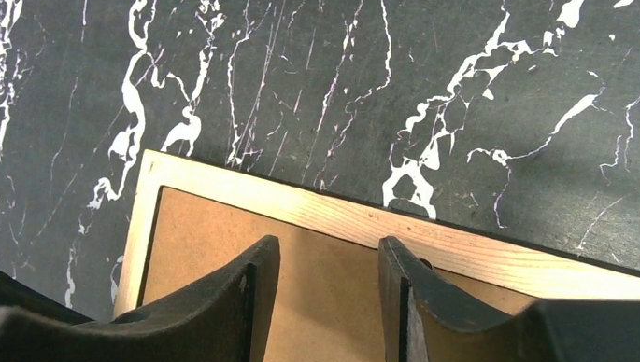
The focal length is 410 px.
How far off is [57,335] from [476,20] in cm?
17.1

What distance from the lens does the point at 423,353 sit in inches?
2.50

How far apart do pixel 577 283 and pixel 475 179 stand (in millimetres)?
53

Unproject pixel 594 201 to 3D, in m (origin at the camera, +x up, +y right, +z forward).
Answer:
(-0.008, 0.100, 0.140)

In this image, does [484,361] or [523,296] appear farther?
[523,296]

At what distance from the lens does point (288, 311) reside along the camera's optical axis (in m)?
0.17

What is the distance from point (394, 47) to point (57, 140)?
0.22 m

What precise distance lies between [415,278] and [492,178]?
7.9 cm

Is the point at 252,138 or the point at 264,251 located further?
the point at 252,138

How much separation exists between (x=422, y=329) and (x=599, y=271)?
92mm

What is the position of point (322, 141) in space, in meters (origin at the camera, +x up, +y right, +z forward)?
(0.018, 0.002, 0.188)

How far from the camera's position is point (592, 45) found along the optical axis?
0.14m

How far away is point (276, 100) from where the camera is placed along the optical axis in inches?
7.89

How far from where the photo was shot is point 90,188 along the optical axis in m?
0.25

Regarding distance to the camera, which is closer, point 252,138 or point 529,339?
point 529,339

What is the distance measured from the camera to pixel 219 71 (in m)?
0.22

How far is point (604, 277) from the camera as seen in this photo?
0.12 metres

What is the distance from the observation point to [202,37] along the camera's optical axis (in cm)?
22.2

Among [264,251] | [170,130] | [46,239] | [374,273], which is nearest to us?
[264,251]

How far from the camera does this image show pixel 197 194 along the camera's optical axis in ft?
0.63

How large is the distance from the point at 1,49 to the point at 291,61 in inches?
9.14

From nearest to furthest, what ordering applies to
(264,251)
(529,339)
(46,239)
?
(529,339)
(264,251)
(46,239)

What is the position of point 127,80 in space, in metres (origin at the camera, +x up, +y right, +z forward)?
(0.058, -0.111, 0.244)
